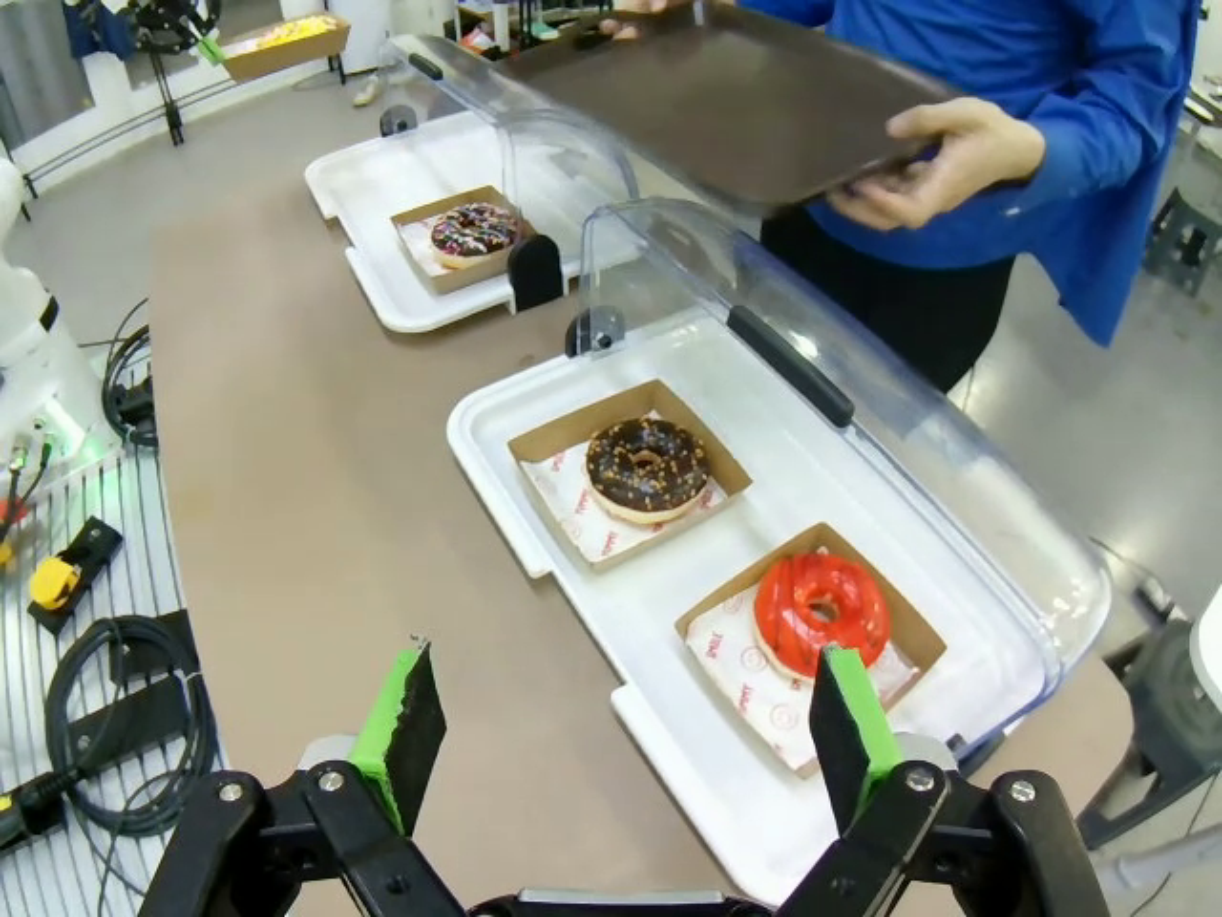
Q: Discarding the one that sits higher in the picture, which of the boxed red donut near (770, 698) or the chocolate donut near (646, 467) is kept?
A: the boxed red donut
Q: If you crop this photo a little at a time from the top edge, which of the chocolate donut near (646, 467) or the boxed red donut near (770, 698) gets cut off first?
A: the chocolate donut
